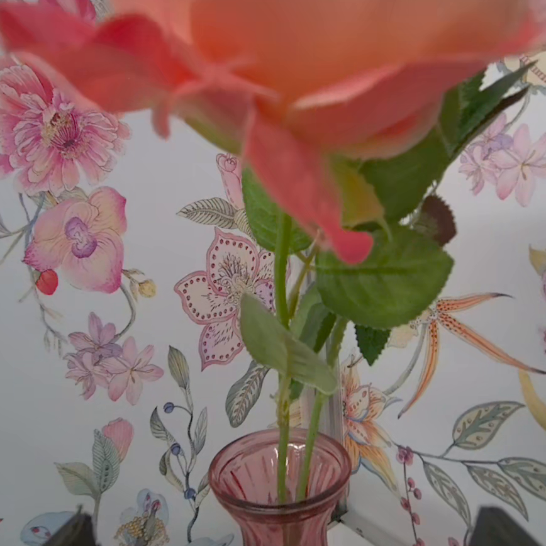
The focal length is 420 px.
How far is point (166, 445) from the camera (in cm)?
45.9
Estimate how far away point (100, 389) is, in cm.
41.9
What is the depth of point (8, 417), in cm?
38.2
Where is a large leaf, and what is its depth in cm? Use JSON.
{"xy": [382, 291], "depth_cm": 15.9}
